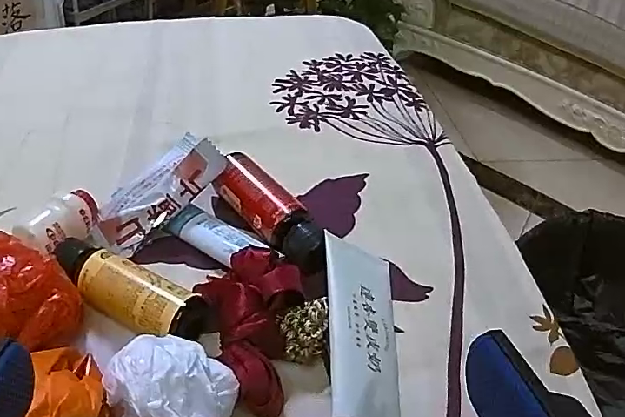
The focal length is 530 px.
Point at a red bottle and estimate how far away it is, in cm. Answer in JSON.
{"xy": [262, 201], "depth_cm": 24.2}
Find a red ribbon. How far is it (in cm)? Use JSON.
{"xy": [262, 284], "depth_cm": 19.4}
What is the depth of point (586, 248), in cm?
38.8
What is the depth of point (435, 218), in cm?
26.0
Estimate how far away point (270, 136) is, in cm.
31.3
